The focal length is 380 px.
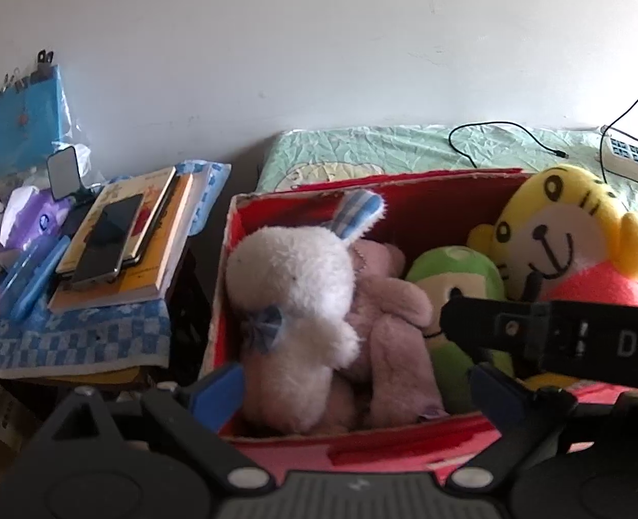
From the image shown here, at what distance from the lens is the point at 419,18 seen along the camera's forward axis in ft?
1.649

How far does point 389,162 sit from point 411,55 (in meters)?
0.199

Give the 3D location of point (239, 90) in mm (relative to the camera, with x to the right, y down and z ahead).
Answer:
(-143, -291, 603)

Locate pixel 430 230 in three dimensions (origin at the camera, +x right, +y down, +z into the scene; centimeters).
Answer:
(8.9, -2.4, 29.5)

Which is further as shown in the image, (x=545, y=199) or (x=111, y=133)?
(x=111, y=133)

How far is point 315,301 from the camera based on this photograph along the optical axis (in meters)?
0.190

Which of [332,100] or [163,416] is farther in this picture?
[332,100]

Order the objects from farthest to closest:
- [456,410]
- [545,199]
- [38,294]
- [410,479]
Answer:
[38,294], [545,199], [456,410], [410,479]

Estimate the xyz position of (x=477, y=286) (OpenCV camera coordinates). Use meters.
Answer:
(0.097, 0.016, 0.219)

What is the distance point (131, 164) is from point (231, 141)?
225mm

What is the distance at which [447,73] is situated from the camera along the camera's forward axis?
56.2 cm

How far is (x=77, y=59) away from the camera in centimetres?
53.7

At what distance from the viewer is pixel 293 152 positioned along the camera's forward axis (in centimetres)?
59.1

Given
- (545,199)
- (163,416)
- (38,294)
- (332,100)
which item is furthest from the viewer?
(332,100)

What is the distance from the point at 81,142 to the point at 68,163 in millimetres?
136

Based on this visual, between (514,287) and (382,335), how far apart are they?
103 mm

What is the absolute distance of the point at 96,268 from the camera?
1.294 ft

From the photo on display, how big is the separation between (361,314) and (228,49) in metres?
0.535

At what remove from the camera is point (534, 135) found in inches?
22.83

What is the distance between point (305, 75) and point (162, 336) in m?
0.462

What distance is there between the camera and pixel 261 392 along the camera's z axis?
183mm

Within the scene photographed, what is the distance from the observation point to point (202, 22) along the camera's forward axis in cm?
51.7
